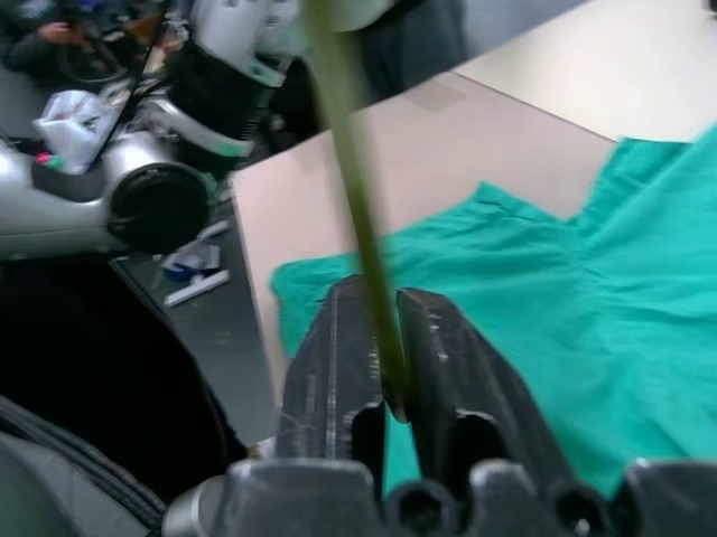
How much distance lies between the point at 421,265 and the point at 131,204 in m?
0.23

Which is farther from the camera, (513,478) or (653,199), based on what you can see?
(653,199)

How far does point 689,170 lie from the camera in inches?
13.00

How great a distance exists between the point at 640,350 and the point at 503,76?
19.01 inches

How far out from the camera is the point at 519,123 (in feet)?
1.68

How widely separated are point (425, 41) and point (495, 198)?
22.27 inches

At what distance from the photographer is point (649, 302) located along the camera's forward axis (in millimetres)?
280

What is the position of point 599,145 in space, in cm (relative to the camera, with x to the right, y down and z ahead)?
(23.9, -11.8, 42.9)

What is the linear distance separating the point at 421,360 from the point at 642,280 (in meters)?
0.29

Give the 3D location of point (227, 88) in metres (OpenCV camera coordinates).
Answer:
(-0.076, -0.107, 0.263)

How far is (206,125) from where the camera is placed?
0.27 m

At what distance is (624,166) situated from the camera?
362 mm

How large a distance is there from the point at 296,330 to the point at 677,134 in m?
0.39

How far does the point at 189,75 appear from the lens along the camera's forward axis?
0.851 ft

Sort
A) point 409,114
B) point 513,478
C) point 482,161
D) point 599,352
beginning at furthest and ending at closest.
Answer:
point 409,114 > point 482,161 > point 599,352 > point 513,478

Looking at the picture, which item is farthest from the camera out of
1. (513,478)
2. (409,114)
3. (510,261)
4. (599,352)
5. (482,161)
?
(409,114)

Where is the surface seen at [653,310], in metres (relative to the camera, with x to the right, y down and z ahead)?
(0.185, 0.027, 0.273)

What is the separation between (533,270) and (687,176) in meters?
0.13

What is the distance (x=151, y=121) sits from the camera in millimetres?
275

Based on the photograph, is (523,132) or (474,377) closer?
(474,377)

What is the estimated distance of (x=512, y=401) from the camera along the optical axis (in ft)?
0.21

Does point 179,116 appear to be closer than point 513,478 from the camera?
No

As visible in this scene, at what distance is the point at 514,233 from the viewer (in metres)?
0.37
